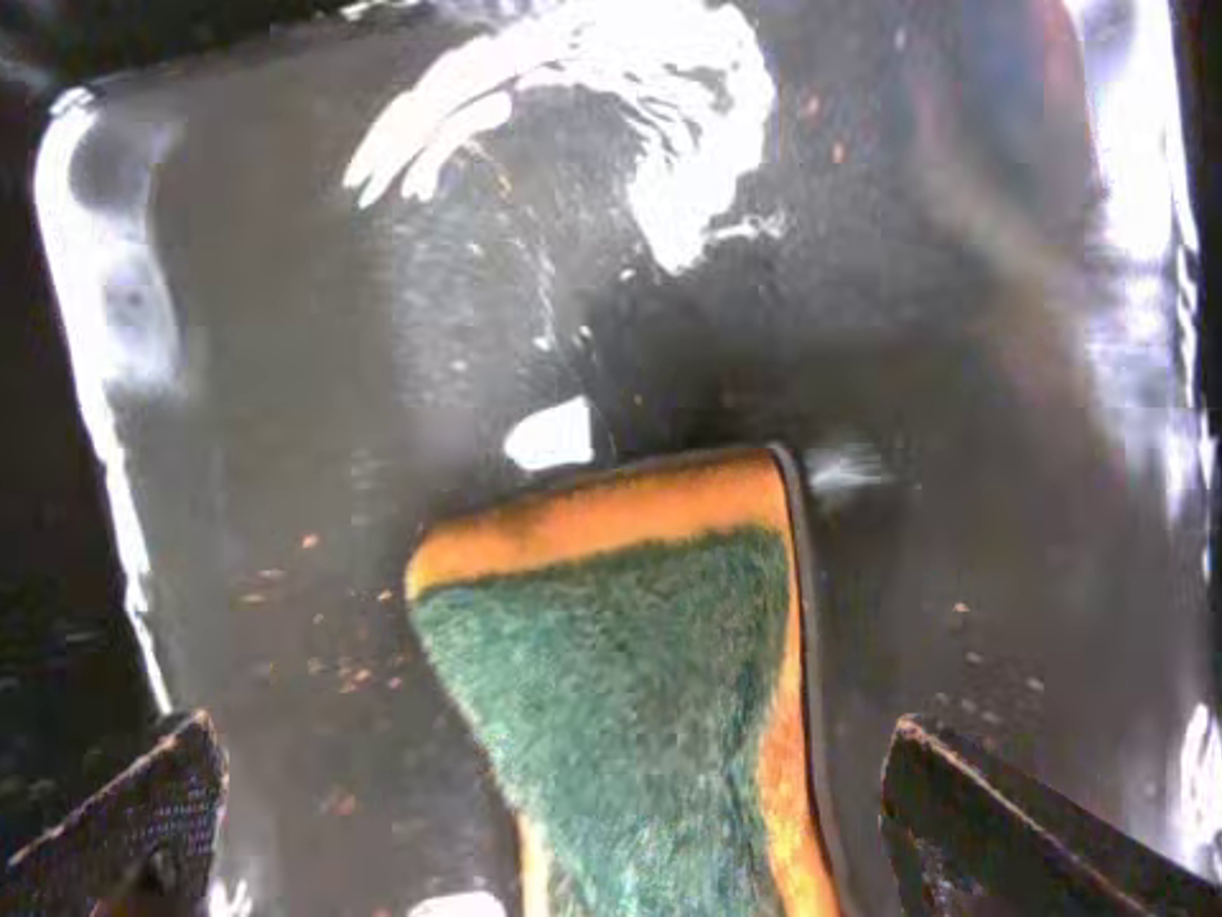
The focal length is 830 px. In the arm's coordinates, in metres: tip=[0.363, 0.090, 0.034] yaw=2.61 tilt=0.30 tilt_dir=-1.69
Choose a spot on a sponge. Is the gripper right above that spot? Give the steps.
Sponge: at (602, 599)
Where the gripper would land: (560, 704)
Error right in the picture: about 0.005 m
Error up in the picture: about 0.012 m
Picture right, in the arm's axes = (cos(yaw), sin(yaw)) = (cos(2.61), sin(2.61)) = (-0.862, 0.507)
Picture up, in the arm's axes = (-sin(yaw), cos(yaw)) = (-0.507, -0.862)
Move = error right * picture right + error up * picture up = 0.005 * (-0.862, 0.507) + 0.012 * (-0.507, -0.862) = (-0.010, -0.008) m
Target = tip + move = (0.363, 0.090) + (-0.010, -0.008) = (0.353, 0.082) m
Length of the move = sqrt((-0.010)^2 + (-0.008)^2) = 0.013 m
Lined up (within 0.02 m)? 0.013 < 0.02, so yes
